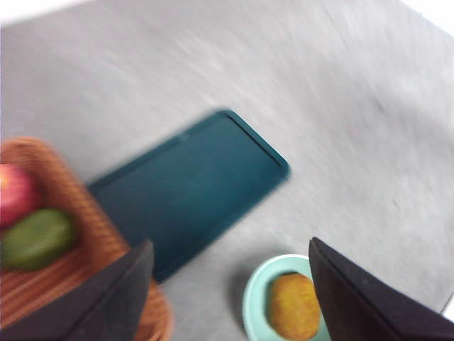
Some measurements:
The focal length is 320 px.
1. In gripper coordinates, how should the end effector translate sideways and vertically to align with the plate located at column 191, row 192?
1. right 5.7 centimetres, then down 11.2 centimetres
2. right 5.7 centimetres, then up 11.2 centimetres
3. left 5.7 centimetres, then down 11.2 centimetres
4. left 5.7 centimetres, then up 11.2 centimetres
3. left 5.7 centimetres, then down 11.2 centimetres
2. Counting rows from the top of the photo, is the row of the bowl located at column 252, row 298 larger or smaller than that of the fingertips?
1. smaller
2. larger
2. larger
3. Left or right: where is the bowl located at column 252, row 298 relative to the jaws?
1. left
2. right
2. right
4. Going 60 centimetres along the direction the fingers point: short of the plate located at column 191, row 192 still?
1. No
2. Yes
1. No
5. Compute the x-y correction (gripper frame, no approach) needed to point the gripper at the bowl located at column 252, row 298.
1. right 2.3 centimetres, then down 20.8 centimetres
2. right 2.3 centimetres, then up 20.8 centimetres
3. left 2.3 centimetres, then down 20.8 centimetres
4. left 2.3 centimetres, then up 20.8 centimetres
1. right 2.3 centimetres, then down 20.8 centimetres
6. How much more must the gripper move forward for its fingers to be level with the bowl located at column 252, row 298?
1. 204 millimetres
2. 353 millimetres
1. 204 millimetres
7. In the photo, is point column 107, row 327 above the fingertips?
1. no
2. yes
1. no
